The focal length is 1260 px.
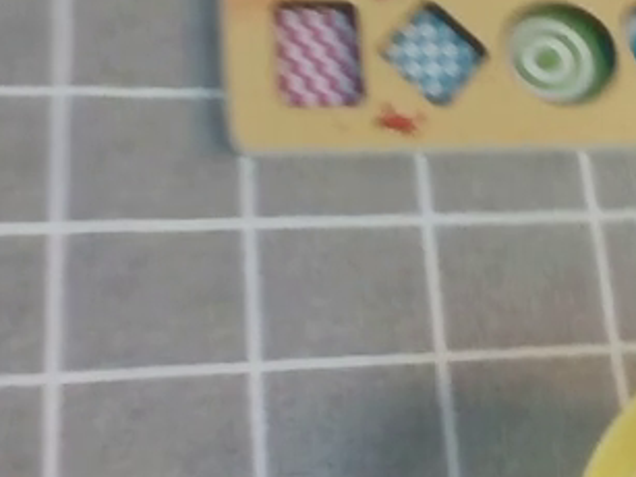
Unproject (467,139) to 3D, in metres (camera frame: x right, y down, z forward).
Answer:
(0.041, -0.028, 0.348)

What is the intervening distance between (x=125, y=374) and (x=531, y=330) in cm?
10.5

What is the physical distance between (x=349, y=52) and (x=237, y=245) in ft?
0.224

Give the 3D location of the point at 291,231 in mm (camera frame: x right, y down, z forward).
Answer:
(-7, -2, 336)

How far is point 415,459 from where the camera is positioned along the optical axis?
0.313 metres

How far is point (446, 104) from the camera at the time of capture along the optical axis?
35.4 cm

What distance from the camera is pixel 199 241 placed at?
13.08 inches

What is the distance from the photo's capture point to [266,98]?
1.139 feet

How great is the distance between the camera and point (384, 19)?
36.0 cm

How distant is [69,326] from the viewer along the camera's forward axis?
32.0 centimetres

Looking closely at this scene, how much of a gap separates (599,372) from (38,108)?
0.164 metres

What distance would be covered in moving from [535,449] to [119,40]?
159 millimetres

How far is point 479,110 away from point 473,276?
0.164 ft

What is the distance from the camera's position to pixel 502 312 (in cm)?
33.2

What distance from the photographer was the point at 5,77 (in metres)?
0.347

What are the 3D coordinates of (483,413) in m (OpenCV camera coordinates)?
(0.042, 0.045, 0.320)

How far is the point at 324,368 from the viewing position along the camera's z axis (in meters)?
0.321

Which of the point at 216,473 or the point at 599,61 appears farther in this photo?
the point at 599,61

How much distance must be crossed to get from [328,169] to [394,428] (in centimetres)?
7.4
